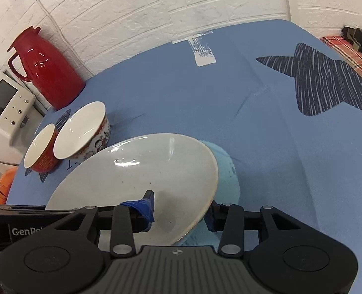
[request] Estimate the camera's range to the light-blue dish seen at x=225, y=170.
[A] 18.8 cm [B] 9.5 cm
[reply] [A]
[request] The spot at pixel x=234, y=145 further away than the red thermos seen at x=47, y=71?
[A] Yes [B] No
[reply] [B]
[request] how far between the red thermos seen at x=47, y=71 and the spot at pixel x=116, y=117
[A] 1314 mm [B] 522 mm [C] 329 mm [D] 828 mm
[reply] [C]
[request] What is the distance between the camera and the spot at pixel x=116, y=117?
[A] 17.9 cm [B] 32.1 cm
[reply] [B]
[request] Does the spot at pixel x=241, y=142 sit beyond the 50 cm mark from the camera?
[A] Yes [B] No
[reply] [B]
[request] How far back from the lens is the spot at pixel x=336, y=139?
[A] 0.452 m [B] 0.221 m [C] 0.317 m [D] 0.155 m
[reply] [D]
